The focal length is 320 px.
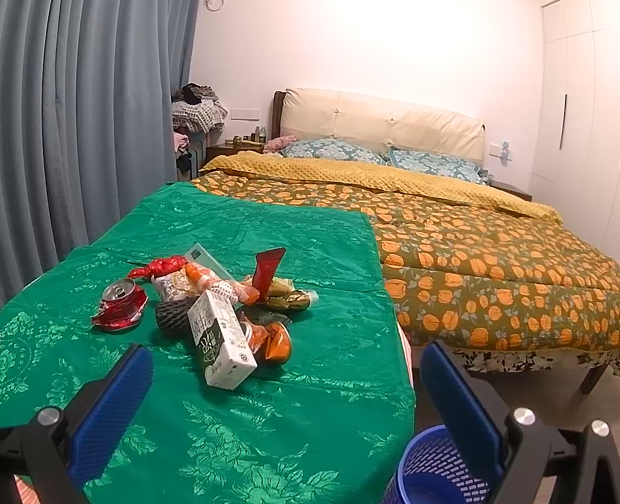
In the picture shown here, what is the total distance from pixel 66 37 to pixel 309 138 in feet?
6.102

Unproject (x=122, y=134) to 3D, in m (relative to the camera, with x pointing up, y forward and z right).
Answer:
(0.713, 1.594, -1.108)

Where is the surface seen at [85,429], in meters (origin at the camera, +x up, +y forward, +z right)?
(-0.046, 0.059, -0.058)

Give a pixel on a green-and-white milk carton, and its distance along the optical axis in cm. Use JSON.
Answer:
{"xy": [221, 340], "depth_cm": 33.0}

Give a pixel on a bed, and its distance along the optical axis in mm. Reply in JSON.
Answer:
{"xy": [494, 259], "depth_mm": 776}

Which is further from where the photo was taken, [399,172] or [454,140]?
[454,140]

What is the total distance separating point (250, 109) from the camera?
257.9 cm

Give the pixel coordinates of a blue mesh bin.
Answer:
[432, 490]

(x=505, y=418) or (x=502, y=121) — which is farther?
(x=502, y=121)

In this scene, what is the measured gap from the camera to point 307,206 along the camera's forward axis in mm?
1023

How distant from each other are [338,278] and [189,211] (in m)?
0.493

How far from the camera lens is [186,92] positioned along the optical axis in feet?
7.479

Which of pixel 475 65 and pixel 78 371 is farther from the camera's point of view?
pixel 475 65

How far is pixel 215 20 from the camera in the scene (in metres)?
2.253

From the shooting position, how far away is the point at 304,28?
7.326 feet

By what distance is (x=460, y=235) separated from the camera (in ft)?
3.066

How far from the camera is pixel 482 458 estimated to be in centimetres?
6.7

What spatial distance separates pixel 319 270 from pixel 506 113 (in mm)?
2702

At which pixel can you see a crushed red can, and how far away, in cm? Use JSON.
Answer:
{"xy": [121, 305], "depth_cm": 38.4}

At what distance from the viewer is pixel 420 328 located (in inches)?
26.81

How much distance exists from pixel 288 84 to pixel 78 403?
9.156 feet
